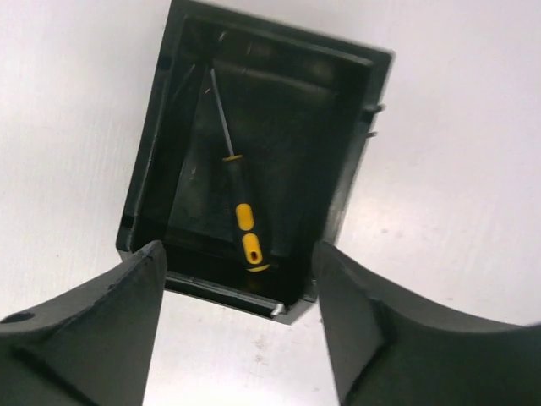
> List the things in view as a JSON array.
["black tray", "screwdriver", "gripper fingers"]
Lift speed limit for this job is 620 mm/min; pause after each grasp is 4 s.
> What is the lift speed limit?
620 mm/min
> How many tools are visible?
Just one
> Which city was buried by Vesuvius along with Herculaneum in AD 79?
Pompeii
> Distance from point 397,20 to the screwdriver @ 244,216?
172 millimeters.
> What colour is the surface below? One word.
White
